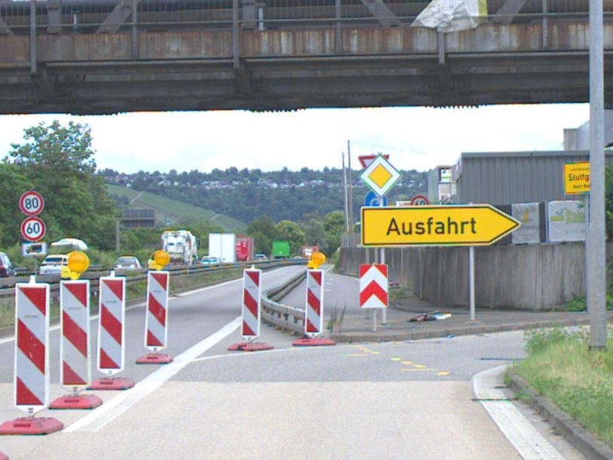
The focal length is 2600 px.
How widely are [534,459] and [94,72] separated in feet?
154

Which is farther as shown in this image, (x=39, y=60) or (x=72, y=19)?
(x=72, y=19)

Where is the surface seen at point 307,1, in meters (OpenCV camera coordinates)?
(0.02, -6.00, 68.67)

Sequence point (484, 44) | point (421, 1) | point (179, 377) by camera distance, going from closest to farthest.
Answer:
point (179, 377), point (484, 44), point (421, 1)

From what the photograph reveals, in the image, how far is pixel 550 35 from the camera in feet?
206

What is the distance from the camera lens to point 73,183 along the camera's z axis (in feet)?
209

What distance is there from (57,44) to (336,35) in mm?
6883

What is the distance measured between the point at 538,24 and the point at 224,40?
7.67 m

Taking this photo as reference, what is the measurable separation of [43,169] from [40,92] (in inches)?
149

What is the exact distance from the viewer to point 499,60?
211ft

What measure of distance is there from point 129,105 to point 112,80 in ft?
11.5

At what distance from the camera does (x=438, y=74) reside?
6563cm

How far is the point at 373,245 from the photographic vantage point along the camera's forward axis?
45.8m

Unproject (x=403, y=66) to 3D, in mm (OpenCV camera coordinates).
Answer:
(2415, -4039, 64736)

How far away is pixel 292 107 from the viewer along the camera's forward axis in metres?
71.2

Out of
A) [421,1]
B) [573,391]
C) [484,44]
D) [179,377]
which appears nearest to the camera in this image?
[573,391]

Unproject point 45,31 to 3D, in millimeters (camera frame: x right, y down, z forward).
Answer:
(-7090, -5362, 70778)

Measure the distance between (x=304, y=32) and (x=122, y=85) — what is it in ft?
18.6

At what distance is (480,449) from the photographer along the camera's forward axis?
20.2 m

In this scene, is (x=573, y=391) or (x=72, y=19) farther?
(x=72, y=19)

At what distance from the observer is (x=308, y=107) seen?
71253 mm

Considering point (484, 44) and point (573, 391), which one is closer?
point (573, 391)

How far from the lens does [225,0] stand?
68993 mm
